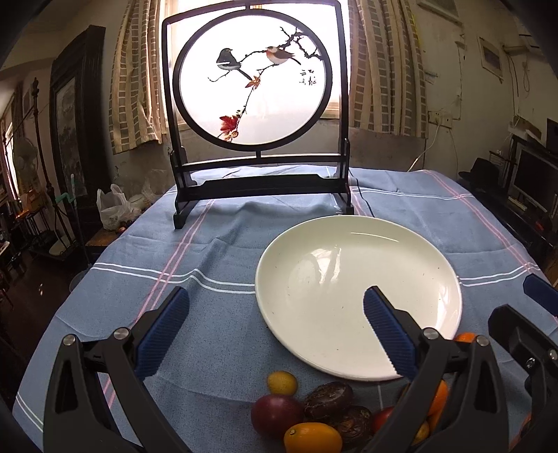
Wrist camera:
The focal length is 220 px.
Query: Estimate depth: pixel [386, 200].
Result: 44.9 centimeters
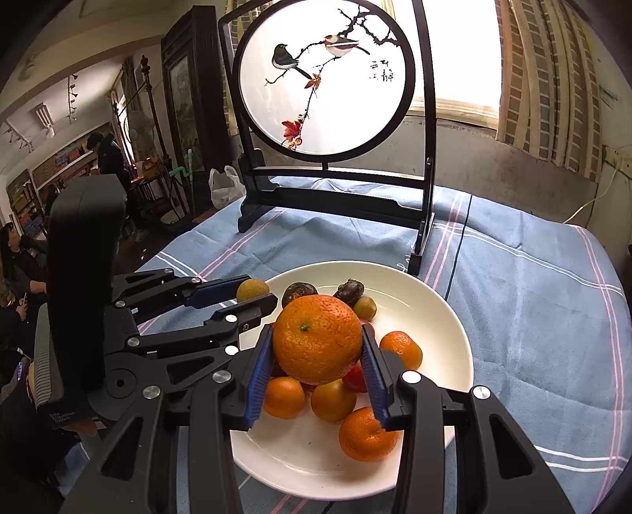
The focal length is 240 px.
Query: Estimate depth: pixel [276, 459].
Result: 15.5 centimeters
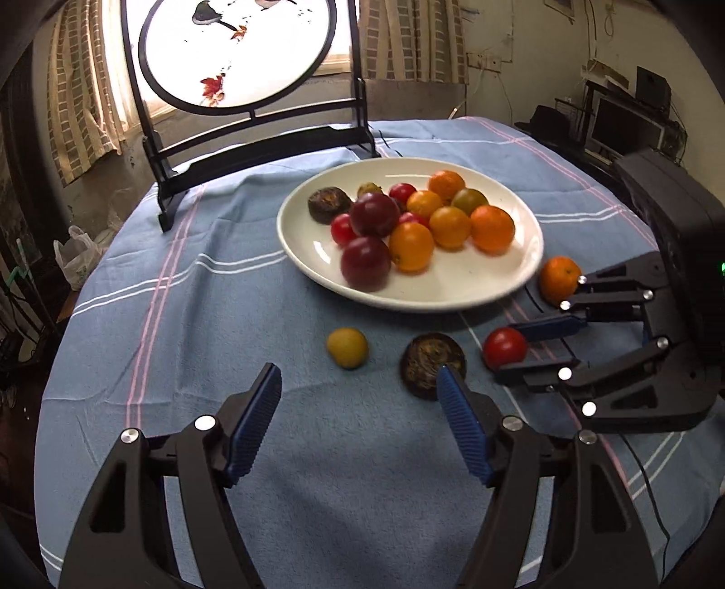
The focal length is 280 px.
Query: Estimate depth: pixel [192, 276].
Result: 22.8 centimeters
